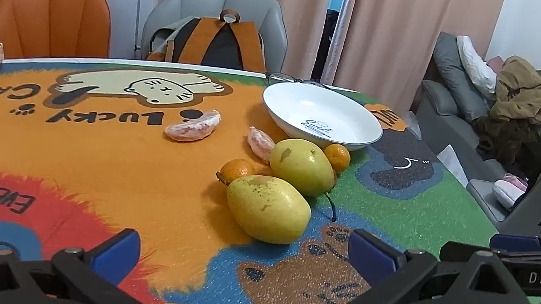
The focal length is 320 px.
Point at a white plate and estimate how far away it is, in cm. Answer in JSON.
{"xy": [318, 115], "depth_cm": 55.4}
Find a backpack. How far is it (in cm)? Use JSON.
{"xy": [228, 41], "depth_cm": 90.8}
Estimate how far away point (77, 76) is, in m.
0.540
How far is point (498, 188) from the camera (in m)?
0.943
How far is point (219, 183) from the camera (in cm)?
36.5
